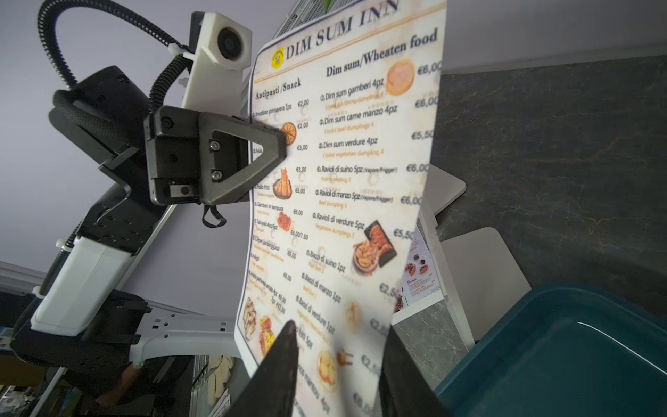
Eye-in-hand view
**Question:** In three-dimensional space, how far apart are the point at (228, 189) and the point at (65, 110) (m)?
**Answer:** 0.139 metres.

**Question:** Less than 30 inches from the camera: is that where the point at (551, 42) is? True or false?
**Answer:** True.

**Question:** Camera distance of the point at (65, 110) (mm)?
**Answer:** 174 millimetres.

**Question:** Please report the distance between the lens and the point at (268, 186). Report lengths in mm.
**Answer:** 159 millimetres.

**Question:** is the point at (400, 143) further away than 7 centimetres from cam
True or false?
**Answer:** True.

